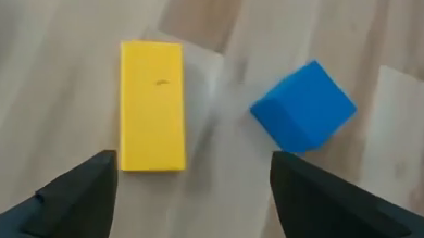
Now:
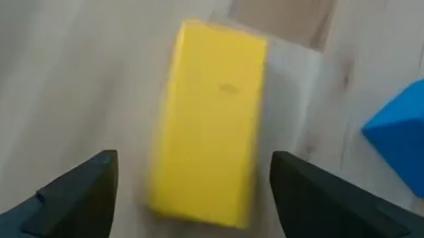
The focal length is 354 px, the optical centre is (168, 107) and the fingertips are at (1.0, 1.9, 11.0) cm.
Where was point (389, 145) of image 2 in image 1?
[265, 118]
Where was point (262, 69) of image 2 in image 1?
[182, 68]
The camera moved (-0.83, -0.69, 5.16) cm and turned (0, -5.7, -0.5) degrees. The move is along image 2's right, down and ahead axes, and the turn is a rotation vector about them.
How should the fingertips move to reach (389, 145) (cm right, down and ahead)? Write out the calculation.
Match in image 1: (265, 118)
Lens distortion: small
Corrected for the turn = (265, 118) rotated by (0, 5.7, 0.5) degrees = (304, 119)
Parallax in x = 304 - 389 = -85 px
Pixels from centre = 304 - 168 = 136 px
Depth = (focal length * move right - pixels from centre * move ahead) / parallax = (354 * (-0.83) - 136 * 5.16) / (-85) = (-293.82 - 701.76) / (-85) = -995.58 / (-85) = 11.7 cm
Right of the camera = (x - centre x) * depth / focal length = (389 - 168) * 11.7 / 354 = 7.3 cm
Down from the camera = (y - centre y) * depth / focal length = (145 - 107) * 11.7 / 354 = 1.3 cm
From the fingertips = (right, down, depth) - fingertips = (7.3, 1.3, 11.7) - (1.0, 1.9, 11.0) = (6.3, -0.6, 0.7) cm
Between the fingers? no
